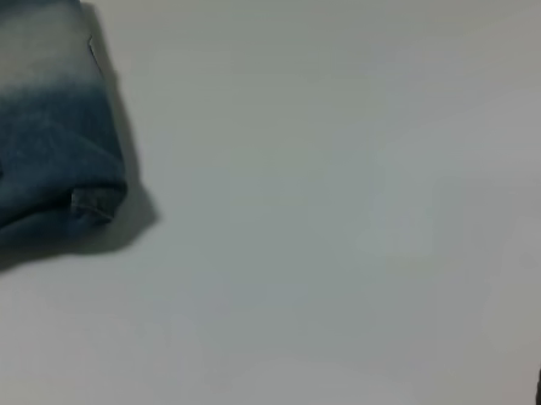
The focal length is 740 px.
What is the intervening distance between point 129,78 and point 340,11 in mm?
184

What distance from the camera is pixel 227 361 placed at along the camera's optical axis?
1.320 ft

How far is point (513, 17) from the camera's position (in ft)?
2.00

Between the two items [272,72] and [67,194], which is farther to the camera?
[272,72]

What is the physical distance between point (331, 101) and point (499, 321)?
0.20m

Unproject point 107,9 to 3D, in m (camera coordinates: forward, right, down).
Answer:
(0.587, -0.131, -0.156)

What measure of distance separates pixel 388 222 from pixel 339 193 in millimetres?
37

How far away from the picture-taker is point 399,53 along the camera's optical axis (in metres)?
0.57

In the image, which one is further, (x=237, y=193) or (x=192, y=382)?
(x=237, y=193)

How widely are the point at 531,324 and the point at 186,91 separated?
276 mm

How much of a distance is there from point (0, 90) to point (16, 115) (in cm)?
2.7

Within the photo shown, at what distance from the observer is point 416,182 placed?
19.32 inches

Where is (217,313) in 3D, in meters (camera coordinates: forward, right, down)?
(0.421, -0.030, 0.063)

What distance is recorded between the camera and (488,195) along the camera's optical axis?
1.597 ft

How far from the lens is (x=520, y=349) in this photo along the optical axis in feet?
1.37

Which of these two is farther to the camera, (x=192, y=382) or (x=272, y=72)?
(x=272, y=72)

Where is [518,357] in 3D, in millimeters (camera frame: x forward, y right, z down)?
(415, 135, 84)

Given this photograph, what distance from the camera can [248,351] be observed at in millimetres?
407

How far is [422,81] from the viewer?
553 millimetres

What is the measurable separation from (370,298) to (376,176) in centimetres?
9.5

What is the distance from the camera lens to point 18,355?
1.304ft
